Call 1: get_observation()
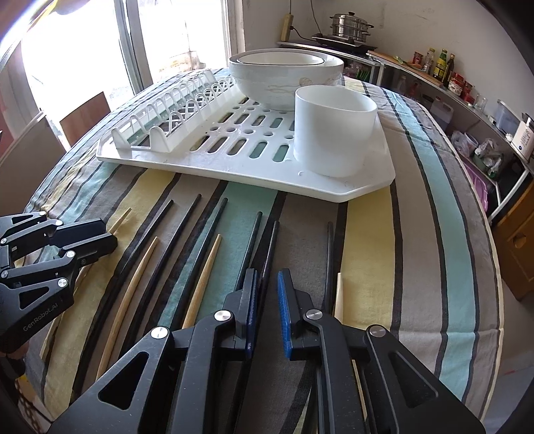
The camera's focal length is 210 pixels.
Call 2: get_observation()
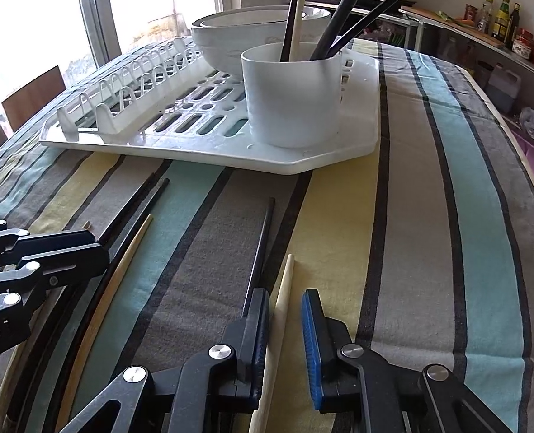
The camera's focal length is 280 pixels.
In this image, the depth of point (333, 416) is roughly 4in.
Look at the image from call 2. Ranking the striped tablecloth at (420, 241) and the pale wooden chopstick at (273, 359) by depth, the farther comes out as the striped tablecloth.
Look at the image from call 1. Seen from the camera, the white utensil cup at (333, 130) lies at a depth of 5in.
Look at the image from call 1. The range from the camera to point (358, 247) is 5in.
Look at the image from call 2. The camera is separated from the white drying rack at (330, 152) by 7in.
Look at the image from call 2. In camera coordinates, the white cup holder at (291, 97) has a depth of 6in.
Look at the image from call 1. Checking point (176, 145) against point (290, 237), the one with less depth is point (290, 237).
